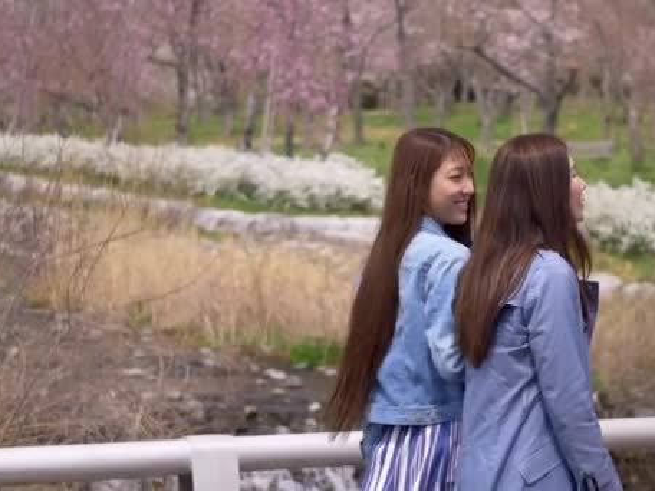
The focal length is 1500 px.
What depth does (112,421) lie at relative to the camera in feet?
21.1

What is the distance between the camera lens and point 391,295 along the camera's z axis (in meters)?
3.10

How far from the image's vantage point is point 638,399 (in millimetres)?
7749

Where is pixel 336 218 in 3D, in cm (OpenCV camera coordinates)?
(6, -16, 904)

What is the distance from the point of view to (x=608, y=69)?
30.6ft

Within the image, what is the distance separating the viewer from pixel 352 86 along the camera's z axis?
9460 millimetres

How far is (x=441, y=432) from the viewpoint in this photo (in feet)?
10.0

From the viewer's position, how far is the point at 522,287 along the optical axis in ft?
9.27

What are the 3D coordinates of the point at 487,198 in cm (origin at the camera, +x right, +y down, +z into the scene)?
(32, -9, 300)

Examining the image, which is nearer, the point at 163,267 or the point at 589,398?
the point at 589,398

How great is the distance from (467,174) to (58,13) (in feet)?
18.8

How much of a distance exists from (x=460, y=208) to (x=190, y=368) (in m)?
4.82

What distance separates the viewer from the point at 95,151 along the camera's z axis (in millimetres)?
7530

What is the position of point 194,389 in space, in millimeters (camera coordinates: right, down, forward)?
(-665, 723, 7539)

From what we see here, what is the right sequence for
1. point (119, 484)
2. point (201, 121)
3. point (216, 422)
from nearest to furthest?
point (119, 484)
point (216, 422)
point (201, 121)

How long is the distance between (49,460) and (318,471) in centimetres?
349

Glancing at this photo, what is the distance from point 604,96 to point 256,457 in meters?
5.98

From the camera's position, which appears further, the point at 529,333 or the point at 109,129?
the point at 109,129

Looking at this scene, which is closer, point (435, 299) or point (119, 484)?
point (435, 299)

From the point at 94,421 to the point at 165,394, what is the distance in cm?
94

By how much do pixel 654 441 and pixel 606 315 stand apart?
443cm

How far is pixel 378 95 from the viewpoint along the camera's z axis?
9363 millimetres

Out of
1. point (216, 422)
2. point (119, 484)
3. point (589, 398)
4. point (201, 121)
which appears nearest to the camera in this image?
point (589, 398)
